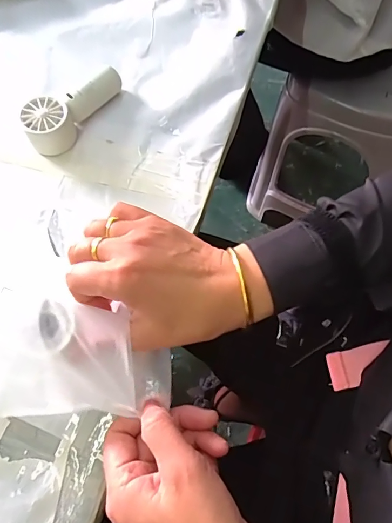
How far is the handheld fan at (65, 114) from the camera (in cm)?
41.0
